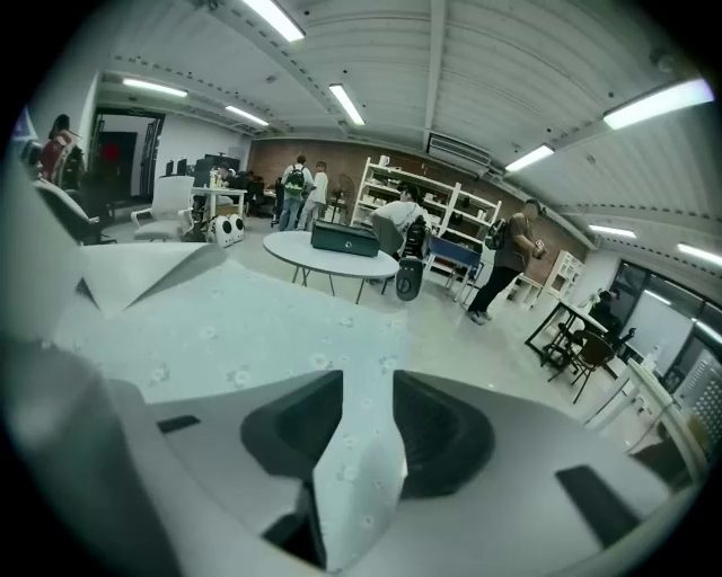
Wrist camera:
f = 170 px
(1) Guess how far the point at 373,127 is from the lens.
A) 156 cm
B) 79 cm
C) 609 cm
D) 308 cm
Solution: D
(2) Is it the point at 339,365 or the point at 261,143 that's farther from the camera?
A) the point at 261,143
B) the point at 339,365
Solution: A
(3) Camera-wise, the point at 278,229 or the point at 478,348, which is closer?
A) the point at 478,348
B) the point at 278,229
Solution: A
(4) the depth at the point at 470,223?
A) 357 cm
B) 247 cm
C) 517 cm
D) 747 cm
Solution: A
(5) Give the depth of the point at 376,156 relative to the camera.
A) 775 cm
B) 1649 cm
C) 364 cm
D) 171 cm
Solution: C
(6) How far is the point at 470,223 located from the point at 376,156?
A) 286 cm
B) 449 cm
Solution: A
